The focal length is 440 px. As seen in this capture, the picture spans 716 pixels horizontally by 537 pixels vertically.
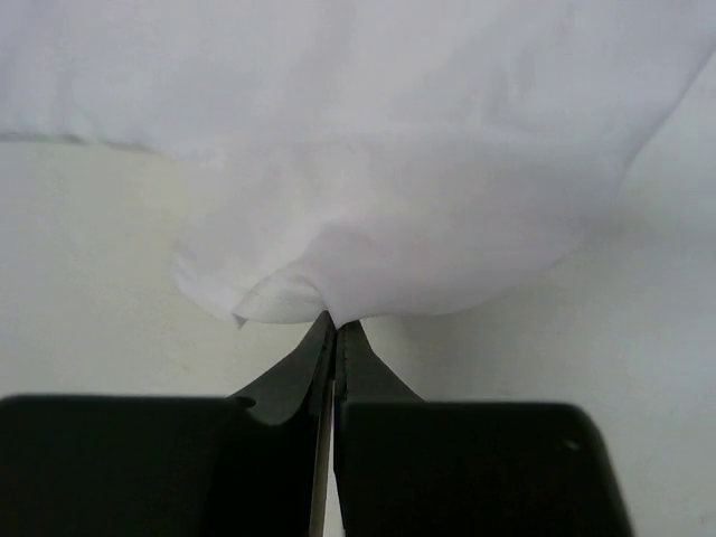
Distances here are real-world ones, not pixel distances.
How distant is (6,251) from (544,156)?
0.30 metres

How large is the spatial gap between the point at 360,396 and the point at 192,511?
52 millimetres

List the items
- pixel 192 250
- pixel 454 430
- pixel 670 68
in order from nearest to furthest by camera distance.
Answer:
pixel 454 430 → pixel 670 68 → pixel 192 250

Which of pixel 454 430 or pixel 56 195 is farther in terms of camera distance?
pixel 56 195

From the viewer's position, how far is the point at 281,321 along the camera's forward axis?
20.5cm

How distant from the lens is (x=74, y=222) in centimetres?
23.7

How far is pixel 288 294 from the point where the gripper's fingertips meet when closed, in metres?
0.05

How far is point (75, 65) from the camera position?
8.13 inches

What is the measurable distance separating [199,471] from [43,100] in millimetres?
258

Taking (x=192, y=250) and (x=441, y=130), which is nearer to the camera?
(x=441, y=130)

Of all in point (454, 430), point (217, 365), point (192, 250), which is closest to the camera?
point (454, 430)

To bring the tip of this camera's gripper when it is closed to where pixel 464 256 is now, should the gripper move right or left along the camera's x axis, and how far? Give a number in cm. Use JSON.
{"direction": "right", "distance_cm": 5.1}

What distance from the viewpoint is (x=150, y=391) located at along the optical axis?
0.26 m

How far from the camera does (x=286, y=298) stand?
195 mm

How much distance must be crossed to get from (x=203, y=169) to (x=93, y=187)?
0.223ft

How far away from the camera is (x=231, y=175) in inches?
8.00

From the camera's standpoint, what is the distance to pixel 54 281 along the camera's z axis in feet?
0.84

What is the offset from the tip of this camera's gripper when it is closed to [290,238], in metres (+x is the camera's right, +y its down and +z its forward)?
(-0.025, -0.033, 0.050)

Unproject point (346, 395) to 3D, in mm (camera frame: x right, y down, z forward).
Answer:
(-2, 22, 80)

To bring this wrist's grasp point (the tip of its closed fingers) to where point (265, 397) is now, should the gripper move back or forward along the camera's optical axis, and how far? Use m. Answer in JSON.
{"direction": "back", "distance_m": 0.072}

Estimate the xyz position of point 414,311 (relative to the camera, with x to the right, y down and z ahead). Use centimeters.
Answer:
(2.6, 1.7, 20.0)

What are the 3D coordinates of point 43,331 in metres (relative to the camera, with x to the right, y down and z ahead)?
(-0.197, 0.035, 0.271)

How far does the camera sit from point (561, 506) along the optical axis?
0.096ft

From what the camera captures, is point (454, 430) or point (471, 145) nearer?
point (454, 430)

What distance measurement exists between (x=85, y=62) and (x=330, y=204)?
0.449 ft

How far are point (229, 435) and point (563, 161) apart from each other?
0.17 metres

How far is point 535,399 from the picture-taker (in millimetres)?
201
